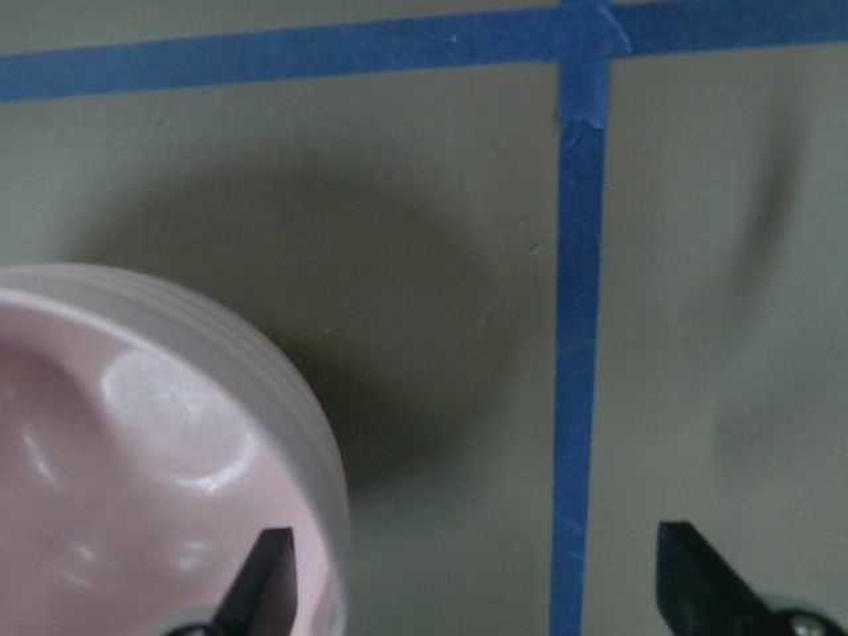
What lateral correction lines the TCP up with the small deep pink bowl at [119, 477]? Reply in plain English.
The off-center distance of the small deep pink bowl at [119, 477] from the gripper centerline is 10.0 cm to the left.

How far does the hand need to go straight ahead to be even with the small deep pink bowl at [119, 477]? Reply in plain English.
Measured along the approach axis, the fingertips are short of the small deep pink bowl at [119, 477] by 1.6 cm.

